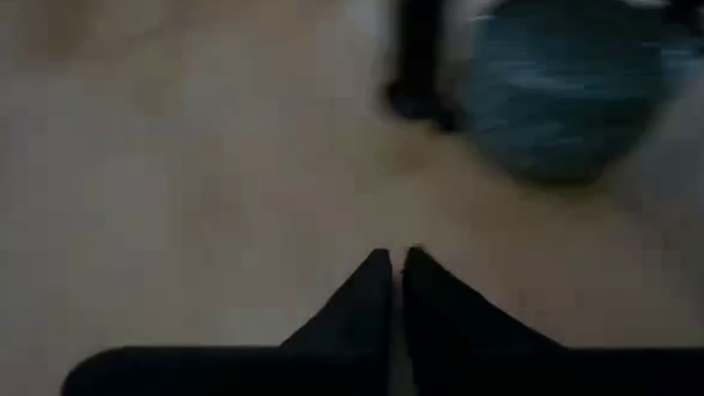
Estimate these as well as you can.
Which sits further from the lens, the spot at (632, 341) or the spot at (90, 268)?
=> I'd go with the spot at (90, 268).
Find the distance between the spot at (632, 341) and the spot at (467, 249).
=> Best guess: 0.047 metres.
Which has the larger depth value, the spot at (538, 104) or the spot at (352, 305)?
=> The spot at (538, 104).
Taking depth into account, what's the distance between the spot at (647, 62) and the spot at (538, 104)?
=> It comes to 0.032 metres.
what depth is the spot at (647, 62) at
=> About 0.106 metres.
